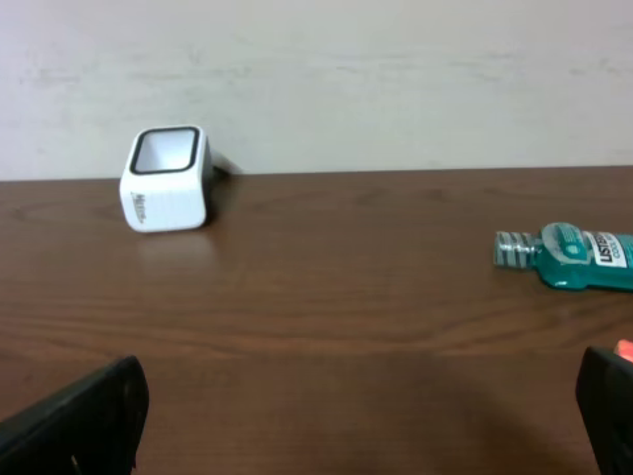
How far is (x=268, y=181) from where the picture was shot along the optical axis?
2.015 feet

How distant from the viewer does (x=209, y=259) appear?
0.45m

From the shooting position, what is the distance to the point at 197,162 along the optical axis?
498 millimetres

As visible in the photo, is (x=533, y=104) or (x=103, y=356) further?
(x=533, y=104)

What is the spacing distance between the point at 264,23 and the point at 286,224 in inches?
9.90

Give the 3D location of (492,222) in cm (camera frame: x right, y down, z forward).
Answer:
(19.8, -1.7, 46.5)

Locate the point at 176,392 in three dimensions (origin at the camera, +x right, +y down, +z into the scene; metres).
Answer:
(-0.098, 0.109, 0.311)

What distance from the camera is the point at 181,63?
566mm

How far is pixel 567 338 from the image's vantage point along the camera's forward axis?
31.0cm

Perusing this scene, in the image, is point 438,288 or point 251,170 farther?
point 251,170

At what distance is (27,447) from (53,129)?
680 millimetres

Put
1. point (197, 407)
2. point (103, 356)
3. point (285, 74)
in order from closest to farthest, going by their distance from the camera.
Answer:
point (197, 407)
point (103, 356)
point (285, 74)

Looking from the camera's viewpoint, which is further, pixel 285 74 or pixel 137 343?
pixel 285 74

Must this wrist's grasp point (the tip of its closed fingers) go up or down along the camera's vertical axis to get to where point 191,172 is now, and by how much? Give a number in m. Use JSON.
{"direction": "up", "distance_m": 0.107}

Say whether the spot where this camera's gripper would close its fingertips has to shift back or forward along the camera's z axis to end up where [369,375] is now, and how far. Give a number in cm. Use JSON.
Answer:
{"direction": "forward", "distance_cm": 20.9}

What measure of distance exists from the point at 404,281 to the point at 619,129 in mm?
411

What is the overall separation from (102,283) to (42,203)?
25.9cm

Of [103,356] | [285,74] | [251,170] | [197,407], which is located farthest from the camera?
[251,170]

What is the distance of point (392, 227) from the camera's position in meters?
0.48

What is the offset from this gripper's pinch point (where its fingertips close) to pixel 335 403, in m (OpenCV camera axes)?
(0.005, 0.077, 0.193)

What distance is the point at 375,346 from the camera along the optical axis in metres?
0.33

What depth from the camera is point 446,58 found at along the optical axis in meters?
0.53

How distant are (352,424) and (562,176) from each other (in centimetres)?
46.5

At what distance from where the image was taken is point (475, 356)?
0.31 m

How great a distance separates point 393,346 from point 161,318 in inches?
7.88

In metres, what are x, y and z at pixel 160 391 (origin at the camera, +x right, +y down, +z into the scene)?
(-0.110, 0.109, 0.313)

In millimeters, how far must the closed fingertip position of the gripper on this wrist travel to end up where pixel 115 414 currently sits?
48
